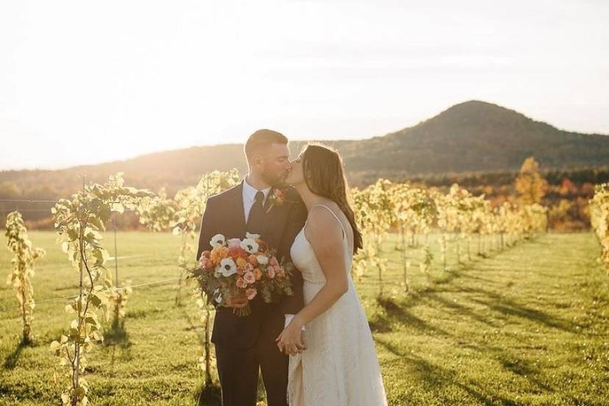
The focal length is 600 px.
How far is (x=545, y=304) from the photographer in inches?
516

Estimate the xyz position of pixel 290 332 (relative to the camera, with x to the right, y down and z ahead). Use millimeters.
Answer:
(-82, 742, 3449)

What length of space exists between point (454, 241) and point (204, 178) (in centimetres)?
2760

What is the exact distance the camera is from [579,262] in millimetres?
22844

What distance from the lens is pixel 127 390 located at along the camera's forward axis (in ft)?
22.2

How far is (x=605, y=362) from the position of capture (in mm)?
8102

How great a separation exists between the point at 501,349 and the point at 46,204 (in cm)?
660

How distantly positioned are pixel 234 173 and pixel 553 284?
11.7 meters

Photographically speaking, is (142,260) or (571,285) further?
(142,260)

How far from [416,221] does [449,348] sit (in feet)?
26.0

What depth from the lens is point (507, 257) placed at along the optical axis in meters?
25.3

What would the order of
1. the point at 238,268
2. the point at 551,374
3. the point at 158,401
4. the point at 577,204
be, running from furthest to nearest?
1. the point at 577,204
2. the point at 551,374
3. the point at 158,401
4. the point at 238,268

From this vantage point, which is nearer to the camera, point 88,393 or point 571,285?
point 88,393

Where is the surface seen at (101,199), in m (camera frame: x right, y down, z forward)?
(-1.68, -0.03, 5.01)

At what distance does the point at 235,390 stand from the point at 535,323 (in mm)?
8678

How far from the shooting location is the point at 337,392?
12.4 feet

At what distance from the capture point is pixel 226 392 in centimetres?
373

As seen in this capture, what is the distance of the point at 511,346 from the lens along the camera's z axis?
9195 mm

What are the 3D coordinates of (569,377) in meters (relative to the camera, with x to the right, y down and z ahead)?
(3.28, 2.16, 7.48)

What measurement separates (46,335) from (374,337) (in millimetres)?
5255

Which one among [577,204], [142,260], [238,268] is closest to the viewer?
[238,268]

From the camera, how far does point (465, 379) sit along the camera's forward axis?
733cm

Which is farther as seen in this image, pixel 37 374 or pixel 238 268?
pixel 37 374
